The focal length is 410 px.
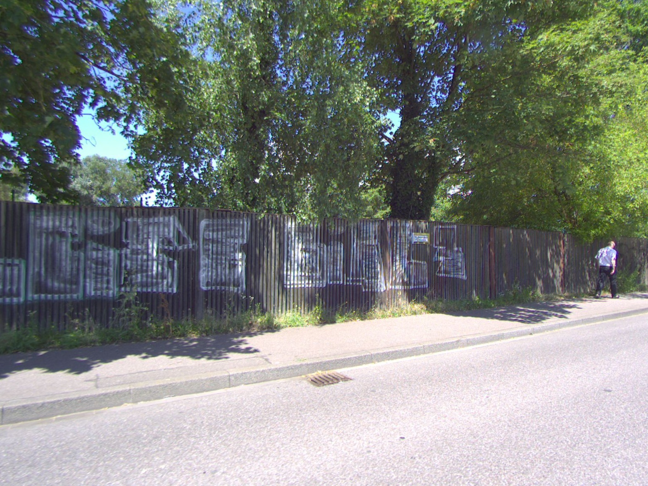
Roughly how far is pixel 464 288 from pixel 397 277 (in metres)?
2.47

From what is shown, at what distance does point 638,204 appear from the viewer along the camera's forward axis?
13.1 meters

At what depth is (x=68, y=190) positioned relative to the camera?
300 inches

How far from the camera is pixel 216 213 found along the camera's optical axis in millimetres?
7231

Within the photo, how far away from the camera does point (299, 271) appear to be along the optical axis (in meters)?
8.01

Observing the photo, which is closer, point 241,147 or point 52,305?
point 52,305

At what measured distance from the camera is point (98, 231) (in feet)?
20.8

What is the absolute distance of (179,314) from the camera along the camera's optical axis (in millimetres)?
6889

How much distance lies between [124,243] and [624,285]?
1653 cm

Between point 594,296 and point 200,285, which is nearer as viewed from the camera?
point 200,285

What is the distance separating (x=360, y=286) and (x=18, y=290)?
19.2 feet

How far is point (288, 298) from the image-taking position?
26.2ft

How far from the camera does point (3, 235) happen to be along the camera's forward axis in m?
5.77

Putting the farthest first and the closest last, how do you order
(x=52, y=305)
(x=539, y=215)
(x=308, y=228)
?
1. (x=539, y=215)
2. (x=308, y=228)
3. (x=52, y=305)

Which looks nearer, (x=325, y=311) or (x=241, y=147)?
(x=241, y=147)

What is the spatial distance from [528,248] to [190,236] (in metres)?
10.2

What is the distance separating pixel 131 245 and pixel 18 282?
1540 millimetres

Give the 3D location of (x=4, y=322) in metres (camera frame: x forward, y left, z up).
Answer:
(5.76, 4.49, -1.07)

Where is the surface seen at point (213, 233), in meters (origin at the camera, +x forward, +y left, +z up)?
(7.22, 1.95, 0.17)

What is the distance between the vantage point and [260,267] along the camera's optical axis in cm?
766

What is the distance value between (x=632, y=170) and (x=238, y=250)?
36.5 ft

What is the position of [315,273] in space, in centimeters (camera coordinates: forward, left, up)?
(821, 16, -60)

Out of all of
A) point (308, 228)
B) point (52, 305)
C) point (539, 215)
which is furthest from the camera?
point (539, 215)
